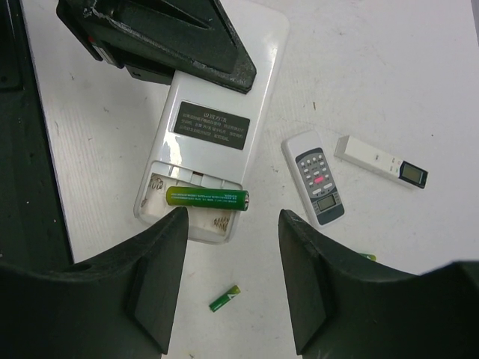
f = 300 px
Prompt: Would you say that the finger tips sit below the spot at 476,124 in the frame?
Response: yes

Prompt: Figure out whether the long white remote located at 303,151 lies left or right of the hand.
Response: right

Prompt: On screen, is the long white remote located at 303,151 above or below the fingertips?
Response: above

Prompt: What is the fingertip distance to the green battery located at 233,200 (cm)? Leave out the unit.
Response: 0.9

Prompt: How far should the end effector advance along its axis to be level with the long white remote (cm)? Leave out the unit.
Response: 20.5

